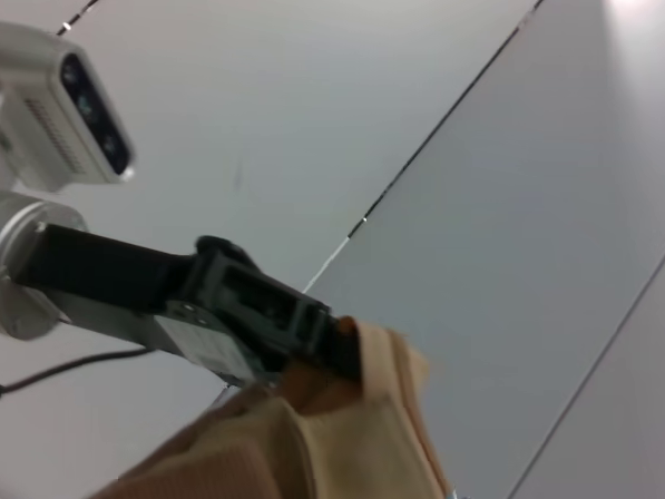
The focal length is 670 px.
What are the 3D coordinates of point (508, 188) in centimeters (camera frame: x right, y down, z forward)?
(19.6, -6.8, 75.2)

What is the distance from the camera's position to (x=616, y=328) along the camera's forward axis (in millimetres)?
565

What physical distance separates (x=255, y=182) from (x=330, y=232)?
12.9 centimetres

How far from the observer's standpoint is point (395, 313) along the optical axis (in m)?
0.726

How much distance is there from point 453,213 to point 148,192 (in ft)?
1.145

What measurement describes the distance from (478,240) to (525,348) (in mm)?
160

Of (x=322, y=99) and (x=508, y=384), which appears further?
(x=322, y=99)

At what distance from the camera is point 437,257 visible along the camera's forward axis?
747mm

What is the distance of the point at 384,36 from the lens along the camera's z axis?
2.897ft

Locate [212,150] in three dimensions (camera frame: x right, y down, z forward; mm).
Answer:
(-142, -117, 799)

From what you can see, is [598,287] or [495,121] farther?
[495,121]

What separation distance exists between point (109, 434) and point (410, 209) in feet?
1.438

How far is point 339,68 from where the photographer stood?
0.859 metres

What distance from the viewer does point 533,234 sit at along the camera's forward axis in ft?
2.264

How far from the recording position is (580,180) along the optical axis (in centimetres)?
70.0

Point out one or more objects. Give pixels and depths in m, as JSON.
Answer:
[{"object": "grey panelled wall", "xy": [477, 203], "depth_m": 0.763}]

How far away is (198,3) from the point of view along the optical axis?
2.476ft
